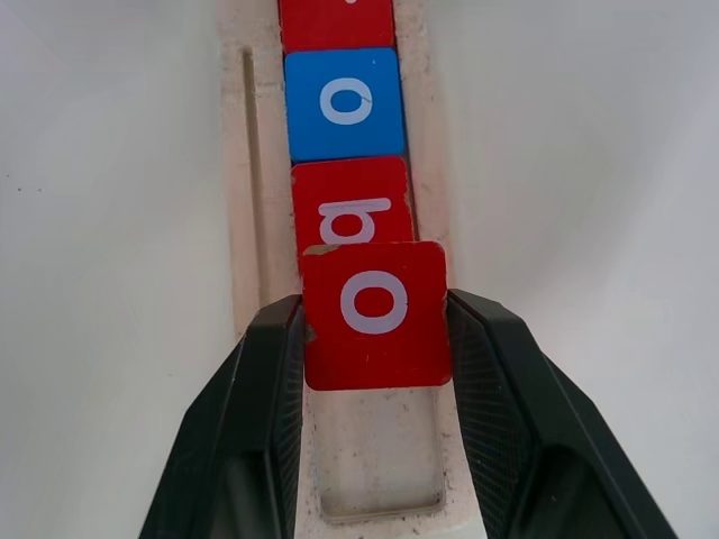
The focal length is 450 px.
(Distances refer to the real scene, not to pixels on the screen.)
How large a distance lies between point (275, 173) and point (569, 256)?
0.285ft

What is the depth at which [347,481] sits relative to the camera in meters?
0.117

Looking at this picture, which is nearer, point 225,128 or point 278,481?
point 278,481

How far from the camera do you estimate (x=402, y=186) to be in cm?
11.6

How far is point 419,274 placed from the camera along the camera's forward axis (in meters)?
0.096

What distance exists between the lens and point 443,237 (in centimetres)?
12.1

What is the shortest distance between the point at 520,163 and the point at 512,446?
0.295 ft

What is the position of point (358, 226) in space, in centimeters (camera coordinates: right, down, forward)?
(0.2, -1.1, 10.9)

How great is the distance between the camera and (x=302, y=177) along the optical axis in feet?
0.375

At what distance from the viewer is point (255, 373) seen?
0.068m

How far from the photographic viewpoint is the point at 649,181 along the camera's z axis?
13.1 centimetres

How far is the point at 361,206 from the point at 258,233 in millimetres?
31

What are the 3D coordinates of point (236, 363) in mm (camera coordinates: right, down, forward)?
(-18, 15, 70)

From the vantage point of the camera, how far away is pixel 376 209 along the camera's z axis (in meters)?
0.113

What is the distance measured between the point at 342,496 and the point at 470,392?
57 mm

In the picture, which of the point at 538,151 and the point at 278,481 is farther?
the point at 538,151

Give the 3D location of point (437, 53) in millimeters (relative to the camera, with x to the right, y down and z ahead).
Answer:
(25, -64, 130)

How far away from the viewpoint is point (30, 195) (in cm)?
13.5

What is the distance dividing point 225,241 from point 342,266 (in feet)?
0.153

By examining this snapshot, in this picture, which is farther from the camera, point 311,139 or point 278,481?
point 311,139
